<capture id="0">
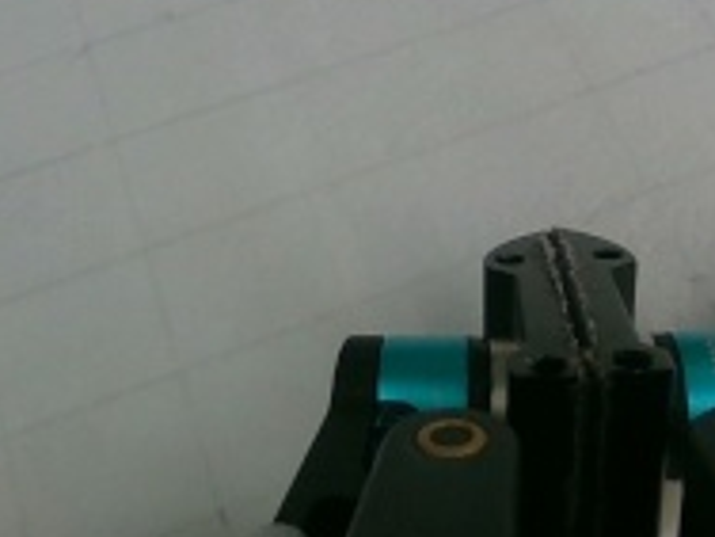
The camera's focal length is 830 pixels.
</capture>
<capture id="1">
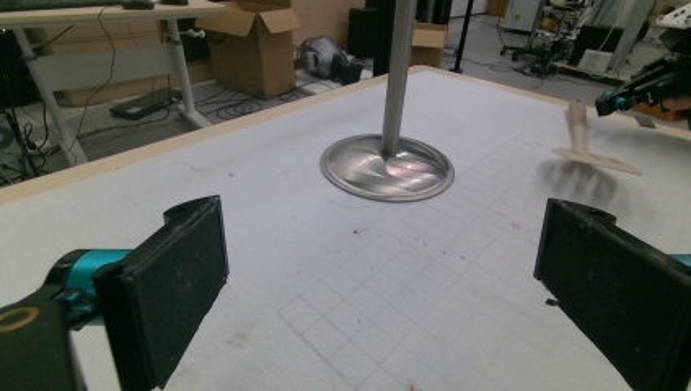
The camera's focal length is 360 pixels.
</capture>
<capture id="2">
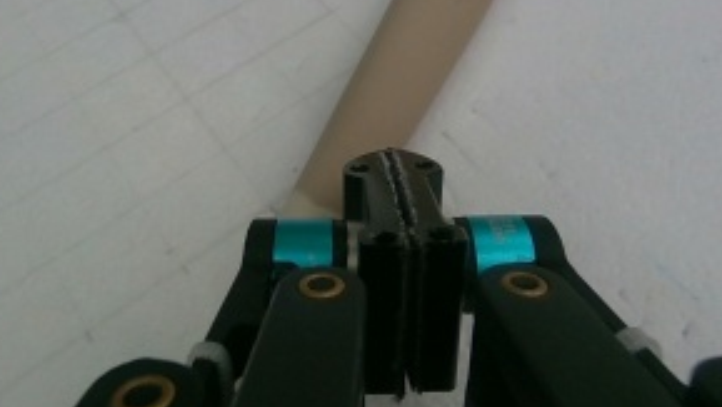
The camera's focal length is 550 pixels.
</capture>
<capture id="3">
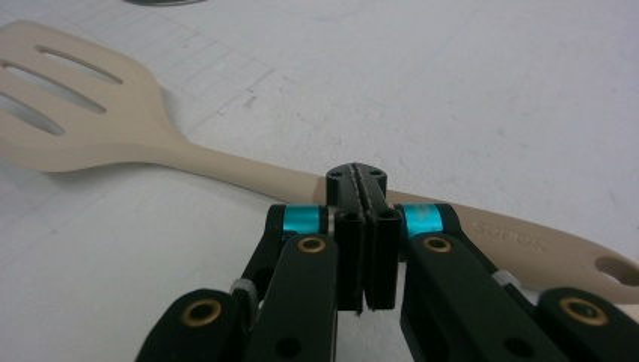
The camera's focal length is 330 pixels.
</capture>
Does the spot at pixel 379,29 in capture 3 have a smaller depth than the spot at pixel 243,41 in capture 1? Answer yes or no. Yes
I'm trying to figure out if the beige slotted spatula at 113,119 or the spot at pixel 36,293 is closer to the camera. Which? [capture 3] The spot at pixel 36,293
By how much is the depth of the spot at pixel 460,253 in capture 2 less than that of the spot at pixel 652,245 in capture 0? 1.5 inches
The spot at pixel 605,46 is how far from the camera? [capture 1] 122.1 inches
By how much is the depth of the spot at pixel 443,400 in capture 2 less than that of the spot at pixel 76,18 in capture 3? 6.1 inches
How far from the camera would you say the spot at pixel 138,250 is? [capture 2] 4.6 inches
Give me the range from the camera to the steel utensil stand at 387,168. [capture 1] 15.1 inches
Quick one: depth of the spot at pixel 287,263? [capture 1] 10.7 inches
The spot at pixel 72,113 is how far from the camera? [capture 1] 71.3 inches
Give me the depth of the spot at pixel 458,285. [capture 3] 2.2 inches
